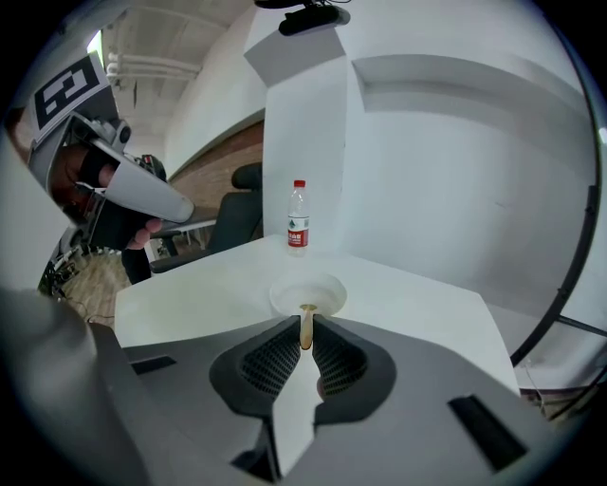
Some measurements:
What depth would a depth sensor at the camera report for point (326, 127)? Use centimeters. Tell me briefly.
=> About 37.7 centimeters.
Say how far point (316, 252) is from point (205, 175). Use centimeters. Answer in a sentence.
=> My estimate is 162.6 centimeters.
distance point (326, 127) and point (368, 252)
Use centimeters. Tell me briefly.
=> Close to 50.0 centimeters.
